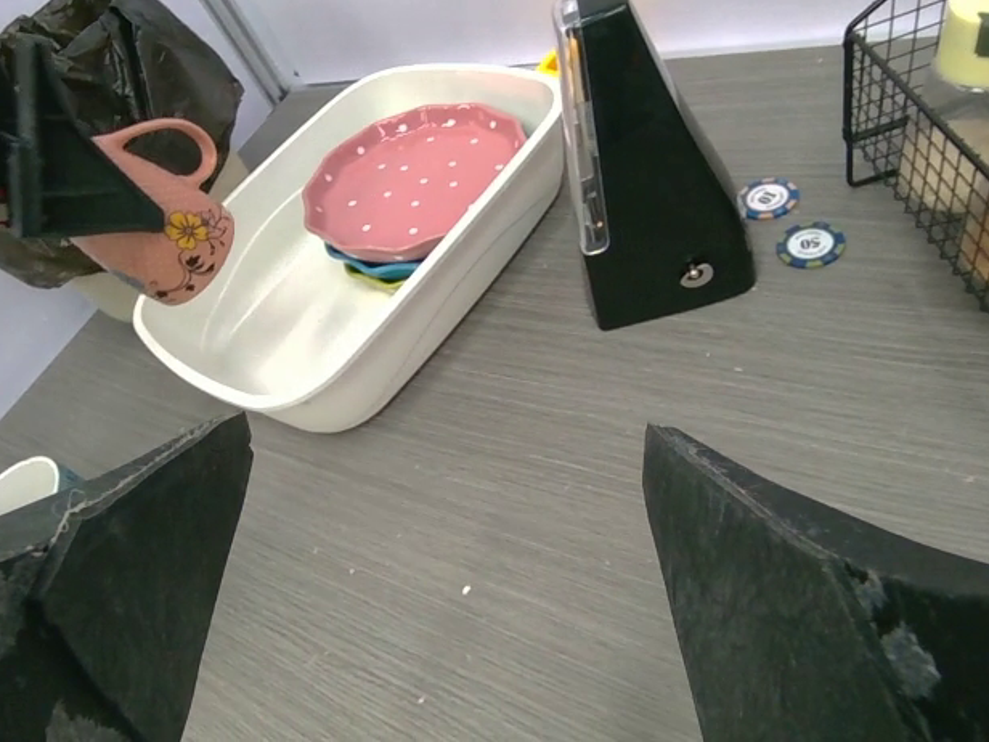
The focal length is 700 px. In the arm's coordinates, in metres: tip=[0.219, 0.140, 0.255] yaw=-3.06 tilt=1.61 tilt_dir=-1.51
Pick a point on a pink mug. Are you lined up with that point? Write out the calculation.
Pink mug: pixel (166, 260)
Spot straight below the gripper: (662, 726)
Offset right in the picture ≈ -0.235 m
Offset up in the picture ≈ 0.256 m
Picture right, in the arm's axes = (cos(yaw), sin(yaw)) = (cos(-3.06), sin(-3.06)) = (-0.997, -0.082)
Picture up, in the arm's axes = (-sin(yaw), cos(yaw)) = (0.082, -0.997)
Move = offset right × picture right + offset up × picture up = -0.235 × (-0.997, -0.082) + 0.256 × (0.082, -0.997) = (0.255, -0.236) m
Goal = tip + move = (0.219, 0.140) + (0.255, -0.236) = (0.474, -0.096) m
Length of the move = √(0.255² + (-0.236)²) = 0.347 m
Lined up (within 0.02 m)? 0.347 ≥ 0.02, so no
